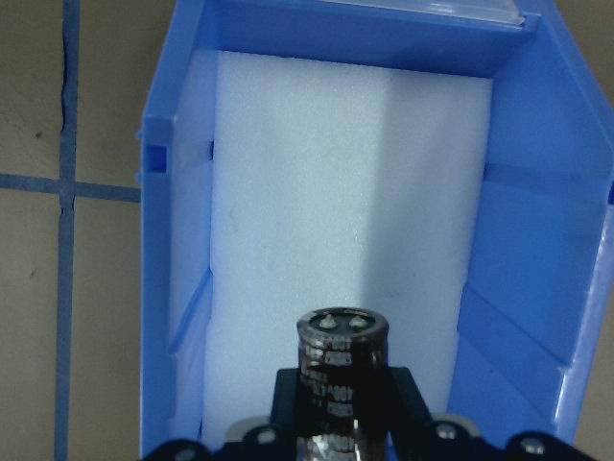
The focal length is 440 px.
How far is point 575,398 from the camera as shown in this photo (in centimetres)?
22.0

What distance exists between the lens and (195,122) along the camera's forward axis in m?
0.22

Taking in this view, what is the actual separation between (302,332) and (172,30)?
15.2cm

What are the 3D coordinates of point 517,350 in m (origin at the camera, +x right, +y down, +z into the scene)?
(0.121, 0.072, 0.261)

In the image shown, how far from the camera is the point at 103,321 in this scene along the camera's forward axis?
0.32 metres

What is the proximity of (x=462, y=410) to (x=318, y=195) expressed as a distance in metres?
0.19

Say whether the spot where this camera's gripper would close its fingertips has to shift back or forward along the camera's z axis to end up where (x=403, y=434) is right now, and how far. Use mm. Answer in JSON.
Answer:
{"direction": "back", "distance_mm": 47}

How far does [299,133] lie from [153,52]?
107 mm

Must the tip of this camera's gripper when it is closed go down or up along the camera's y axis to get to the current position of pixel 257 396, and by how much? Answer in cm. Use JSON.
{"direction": "down", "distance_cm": 6.4}

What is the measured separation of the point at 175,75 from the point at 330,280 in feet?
0.59

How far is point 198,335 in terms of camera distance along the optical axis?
0.27 meters

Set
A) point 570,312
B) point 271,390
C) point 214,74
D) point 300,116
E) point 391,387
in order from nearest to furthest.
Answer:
point 391,387 < point 570,312 < point 214,74 < point 300,116 < point 271,390

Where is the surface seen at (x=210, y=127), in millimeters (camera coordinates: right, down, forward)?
(-62, -61, 269)

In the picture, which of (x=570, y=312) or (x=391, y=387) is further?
(x=570, y=312)

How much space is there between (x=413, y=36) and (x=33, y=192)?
0.26 m

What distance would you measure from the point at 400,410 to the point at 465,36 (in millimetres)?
215

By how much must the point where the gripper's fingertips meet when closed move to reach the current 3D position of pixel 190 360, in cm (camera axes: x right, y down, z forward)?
(-7.7, 1.2, 8.0)

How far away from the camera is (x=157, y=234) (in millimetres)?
183

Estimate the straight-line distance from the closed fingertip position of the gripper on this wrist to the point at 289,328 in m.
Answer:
0.16

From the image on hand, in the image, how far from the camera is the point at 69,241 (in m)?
0.30

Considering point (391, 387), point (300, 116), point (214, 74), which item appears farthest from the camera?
point (300, 116)

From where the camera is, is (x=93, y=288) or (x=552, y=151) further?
(x=93, y=288)

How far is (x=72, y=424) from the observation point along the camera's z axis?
1.090 feet

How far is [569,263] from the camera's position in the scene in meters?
0.22

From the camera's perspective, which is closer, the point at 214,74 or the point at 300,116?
the point at 214,74

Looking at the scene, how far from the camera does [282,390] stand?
135 millimetres

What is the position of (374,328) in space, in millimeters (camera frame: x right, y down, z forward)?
(19, 31, 136)
